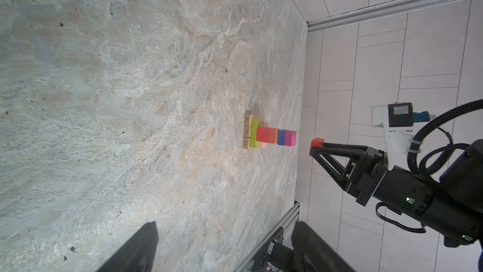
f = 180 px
The TCP must translate sideways to align with the blue cube, by 124 millimetres right.
To be in line with the started wood block tower, the fingertips should slide 83 millimetres right.
Relative to the camera, the blue cube sits at a depth of 392 millimetres.
